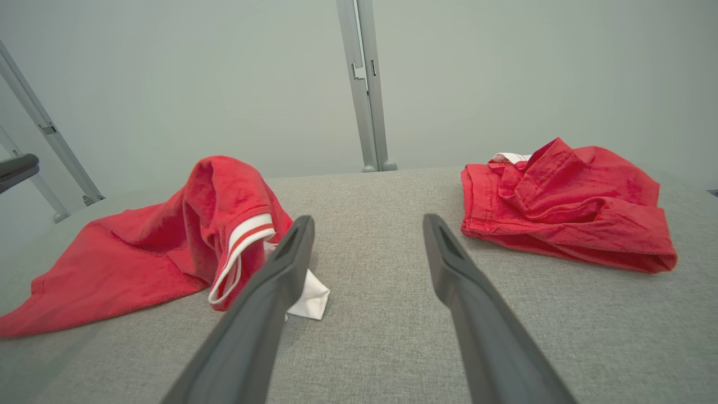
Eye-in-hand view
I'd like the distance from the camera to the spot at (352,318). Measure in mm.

213mm.

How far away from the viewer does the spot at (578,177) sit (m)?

0.244m.

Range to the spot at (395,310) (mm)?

214mm.

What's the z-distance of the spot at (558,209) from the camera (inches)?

9.0in.

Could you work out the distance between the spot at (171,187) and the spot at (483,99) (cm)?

69.5cm.

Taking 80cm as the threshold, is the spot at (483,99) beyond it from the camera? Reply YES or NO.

NO.

